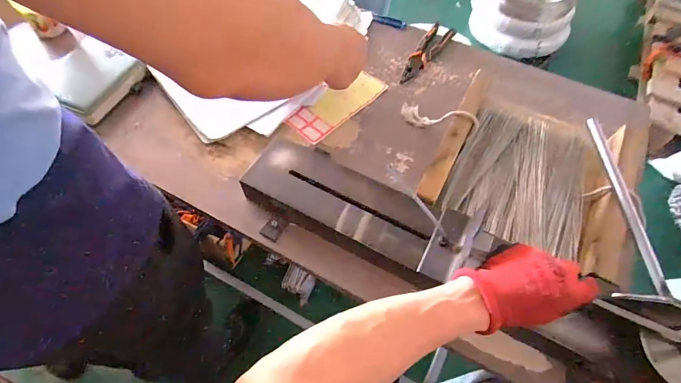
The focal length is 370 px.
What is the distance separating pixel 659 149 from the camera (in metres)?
1.524

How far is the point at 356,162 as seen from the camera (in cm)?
61.6

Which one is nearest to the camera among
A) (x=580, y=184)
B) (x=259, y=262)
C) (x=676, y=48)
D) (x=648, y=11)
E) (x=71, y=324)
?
(x=71, y=324)

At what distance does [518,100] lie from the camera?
2.437 feet

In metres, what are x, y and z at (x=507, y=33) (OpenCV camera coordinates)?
(0.781, -0.738, 1.716)

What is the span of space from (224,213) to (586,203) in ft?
1.780

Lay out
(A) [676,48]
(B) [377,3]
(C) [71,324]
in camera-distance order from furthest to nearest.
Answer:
(A) [676,48] → (B) [377,3] → (C) [71,324]

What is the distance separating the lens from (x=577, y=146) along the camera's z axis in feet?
1.952

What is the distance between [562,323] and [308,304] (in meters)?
0.318

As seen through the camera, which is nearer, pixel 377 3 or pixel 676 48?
pixel 377 3

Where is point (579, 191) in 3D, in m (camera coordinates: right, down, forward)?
(0.367, 0.000, 0.565)

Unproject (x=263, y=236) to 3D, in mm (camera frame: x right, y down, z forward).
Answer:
(-111, 65, 528)

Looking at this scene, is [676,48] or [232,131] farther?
[676,48]

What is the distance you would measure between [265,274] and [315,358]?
25.1 cm

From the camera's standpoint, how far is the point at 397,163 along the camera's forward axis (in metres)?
0.613

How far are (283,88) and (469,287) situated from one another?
0.875 feet

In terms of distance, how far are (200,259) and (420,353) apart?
30.6cm

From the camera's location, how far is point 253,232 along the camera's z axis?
1.737 ft

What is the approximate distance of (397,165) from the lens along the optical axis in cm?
61.1

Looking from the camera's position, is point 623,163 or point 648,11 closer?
point 623,163

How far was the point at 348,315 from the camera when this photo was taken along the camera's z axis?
337 mm

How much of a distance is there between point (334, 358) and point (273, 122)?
0.436 metres

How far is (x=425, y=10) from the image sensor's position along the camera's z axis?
83.41 inches
